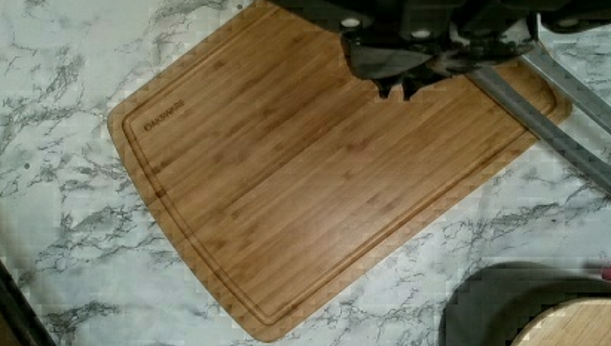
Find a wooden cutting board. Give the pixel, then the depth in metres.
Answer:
(329,180), 0.466 metres

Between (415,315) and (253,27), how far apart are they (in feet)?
1.128

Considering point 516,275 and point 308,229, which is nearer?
point 516,275

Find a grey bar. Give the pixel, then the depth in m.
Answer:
(544, 129), 0.435 m

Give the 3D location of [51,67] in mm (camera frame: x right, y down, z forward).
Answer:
(-283, -118, 519)

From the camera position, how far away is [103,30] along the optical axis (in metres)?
0.517

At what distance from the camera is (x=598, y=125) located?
18.12 inches

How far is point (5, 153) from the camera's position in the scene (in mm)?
513

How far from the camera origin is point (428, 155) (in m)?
0.459

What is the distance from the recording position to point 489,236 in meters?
0.465

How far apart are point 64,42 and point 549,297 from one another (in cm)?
54.0

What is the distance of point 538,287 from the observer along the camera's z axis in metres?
0.357

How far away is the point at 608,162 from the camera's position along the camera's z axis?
460mm

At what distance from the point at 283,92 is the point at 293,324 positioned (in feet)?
0.776

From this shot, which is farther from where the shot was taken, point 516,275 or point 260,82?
point 260,82

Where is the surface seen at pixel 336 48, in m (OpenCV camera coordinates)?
(0.033, -0.130, 0.476)

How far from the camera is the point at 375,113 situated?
0.468 m

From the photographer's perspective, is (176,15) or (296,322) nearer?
(296,322)

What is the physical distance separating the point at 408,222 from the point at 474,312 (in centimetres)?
10.2
